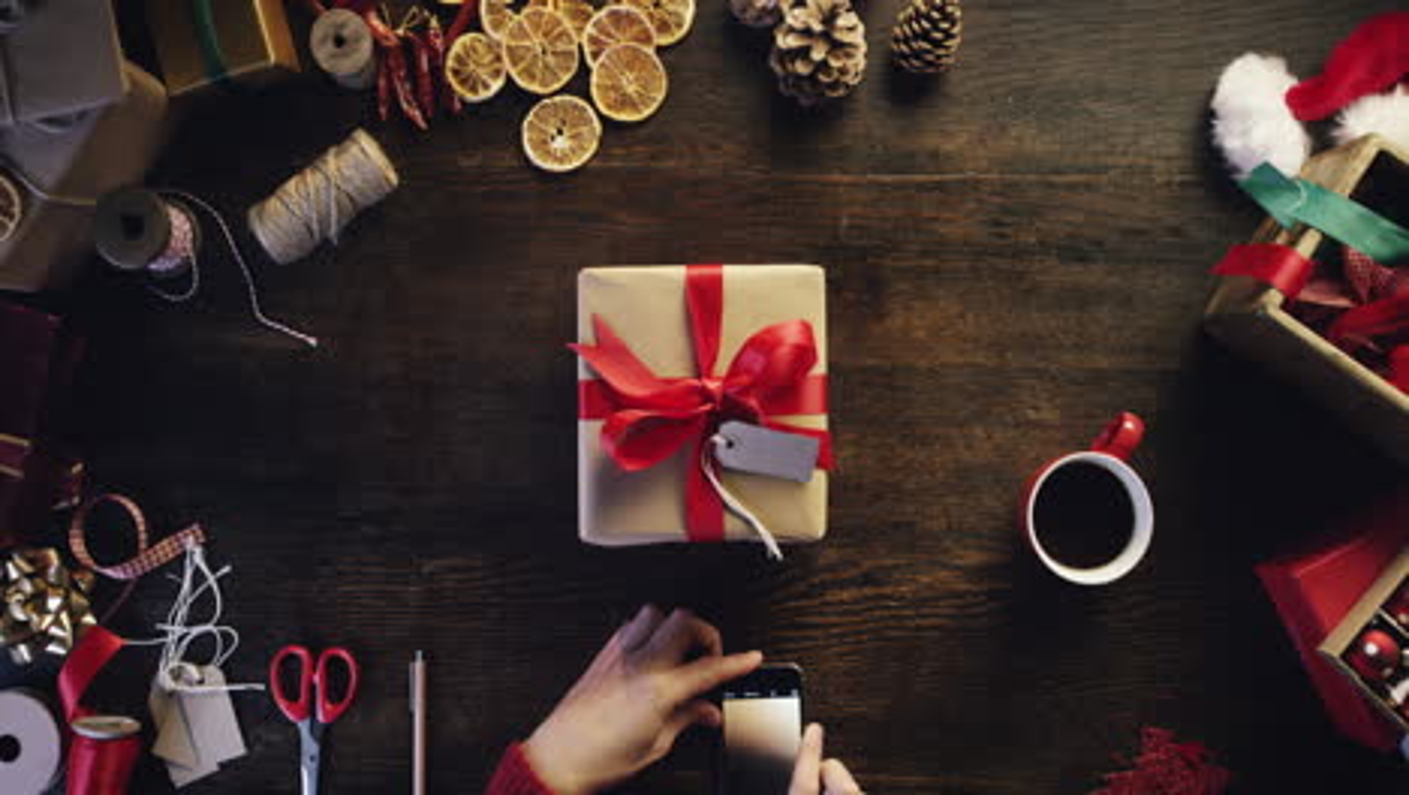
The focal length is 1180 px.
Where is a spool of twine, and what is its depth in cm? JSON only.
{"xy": [323, 197], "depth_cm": 84.6}
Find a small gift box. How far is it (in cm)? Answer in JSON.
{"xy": [690, 392], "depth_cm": 74.8}
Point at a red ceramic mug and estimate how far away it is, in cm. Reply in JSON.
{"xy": [1094, 504], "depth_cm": 87.6}
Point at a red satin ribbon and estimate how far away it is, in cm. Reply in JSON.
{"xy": [702, 395], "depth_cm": 74.8}
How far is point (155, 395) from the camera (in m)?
0.879
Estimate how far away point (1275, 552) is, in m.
0.877
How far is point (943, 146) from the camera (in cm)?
88.2
